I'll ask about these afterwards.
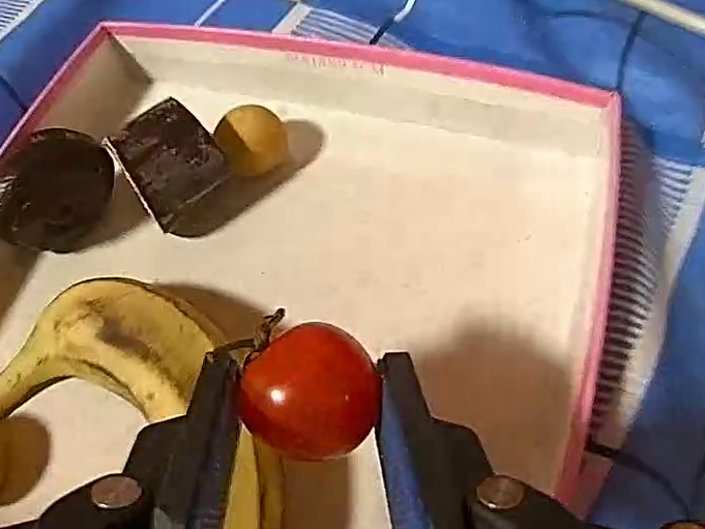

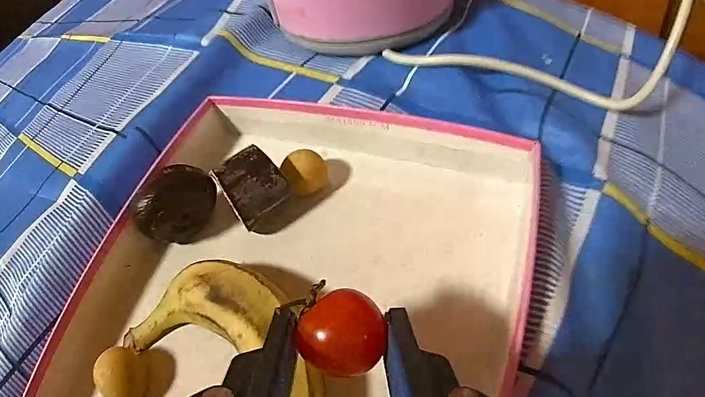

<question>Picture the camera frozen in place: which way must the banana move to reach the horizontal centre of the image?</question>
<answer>right</answer>
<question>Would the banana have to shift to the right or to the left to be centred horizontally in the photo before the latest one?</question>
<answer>right</answer>
